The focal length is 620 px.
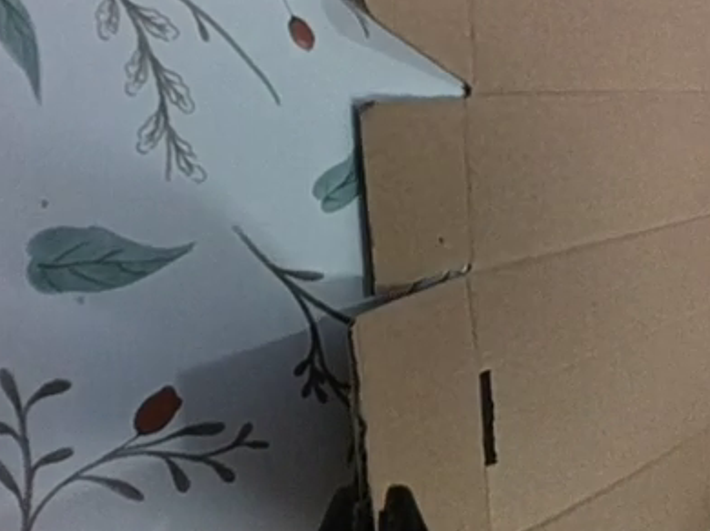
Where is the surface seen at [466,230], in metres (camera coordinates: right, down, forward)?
(0.029, -0.009, 0.160)

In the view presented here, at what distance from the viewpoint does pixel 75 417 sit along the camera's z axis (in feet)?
0.350

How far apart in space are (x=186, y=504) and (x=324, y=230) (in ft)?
0.224

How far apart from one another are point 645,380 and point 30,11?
0.208m

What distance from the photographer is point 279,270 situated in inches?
5.21

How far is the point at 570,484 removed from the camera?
0.182 meters

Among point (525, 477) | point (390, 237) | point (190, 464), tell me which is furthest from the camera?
point (525, 477)

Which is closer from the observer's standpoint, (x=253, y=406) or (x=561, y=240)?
(x=253, y=406)

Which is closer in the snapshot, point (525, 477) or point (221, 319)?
point (221, 319)

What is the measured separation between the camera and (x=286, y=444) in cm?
13.9

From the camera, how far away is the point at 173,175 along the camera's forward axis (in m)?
0.114

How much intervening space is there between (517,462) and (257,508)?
0.076 meters

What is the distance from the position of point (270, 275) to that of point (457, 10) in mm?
85

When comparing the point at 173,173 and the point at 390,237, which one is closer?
the point at 173,173

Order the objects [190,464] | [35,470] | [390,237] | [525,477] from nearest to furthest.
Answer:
[35,470], [190,464], [390,237], [525,477]

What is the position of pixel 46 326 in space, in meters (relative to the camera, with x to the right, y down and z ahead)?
(-0.055, 0.012, 0.102)

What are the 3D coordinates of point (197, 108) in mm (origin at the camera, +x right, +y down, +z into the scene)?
(-31, -30, 115)

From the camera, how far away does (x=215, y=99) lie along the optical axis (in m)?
0.117

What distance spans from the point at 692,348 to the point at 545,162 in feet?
0.344

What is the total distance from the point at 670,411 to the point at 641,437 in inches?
0.74

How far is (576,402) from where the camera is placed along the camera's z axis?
0.180m

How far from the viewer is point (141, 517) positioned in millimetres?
117

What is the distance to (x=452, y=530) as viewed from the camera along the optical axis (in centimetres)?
15.6
